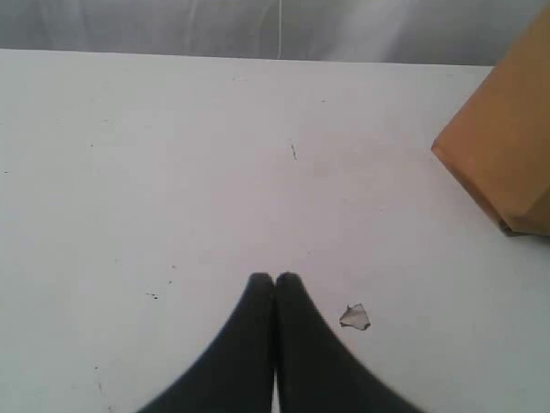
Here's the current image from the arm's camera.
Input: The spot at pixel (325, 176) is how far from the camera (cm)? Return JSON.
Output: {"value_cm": 44.9}
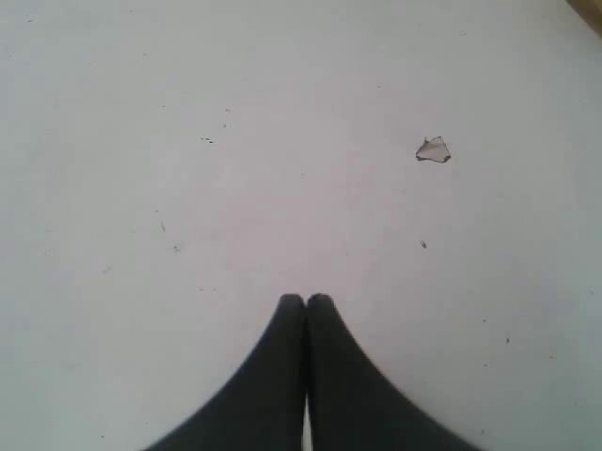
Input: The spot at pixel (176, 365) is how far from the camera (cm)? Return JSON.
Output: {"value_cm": 20.2}
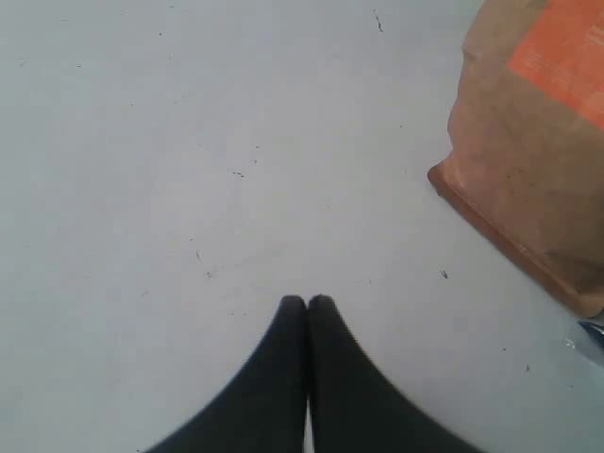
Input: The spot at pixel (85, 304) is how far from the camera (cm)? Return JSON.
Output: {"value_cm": 25.5}
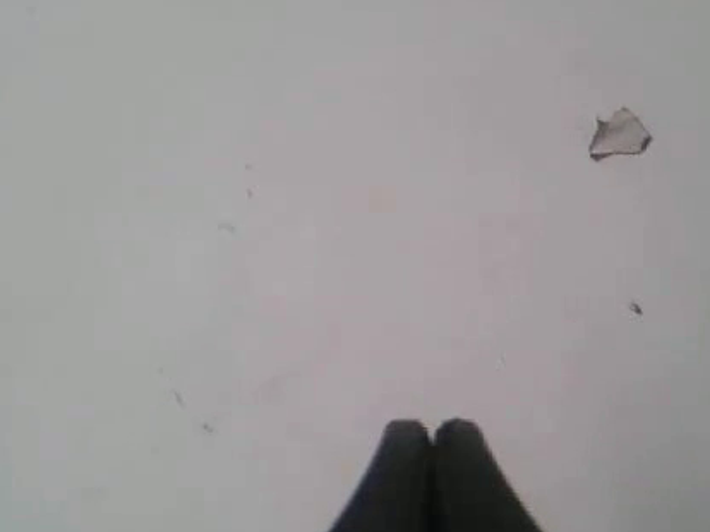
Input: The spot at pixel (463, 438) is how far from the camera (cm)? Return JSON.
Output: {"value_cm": 10.8}
